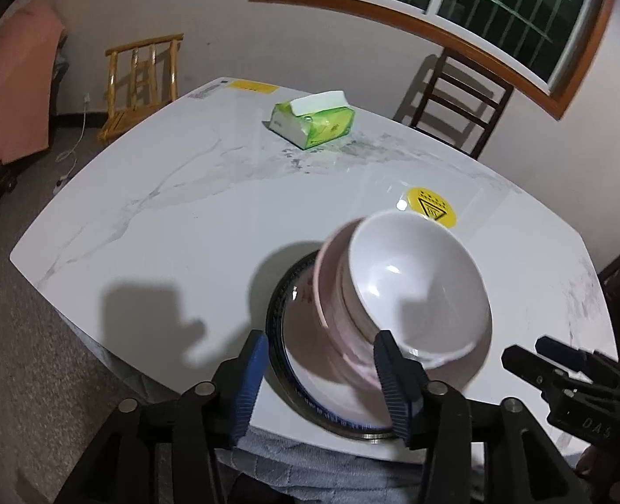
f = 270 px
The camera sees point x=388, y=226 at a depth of 19.8 centimetres.
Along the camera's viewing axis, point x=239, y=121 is 48.1 centimetres out.
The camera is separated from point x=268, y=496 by 23.1 centimetres.
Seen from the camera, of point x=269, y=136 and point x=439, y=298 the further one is point x=269, y=136.
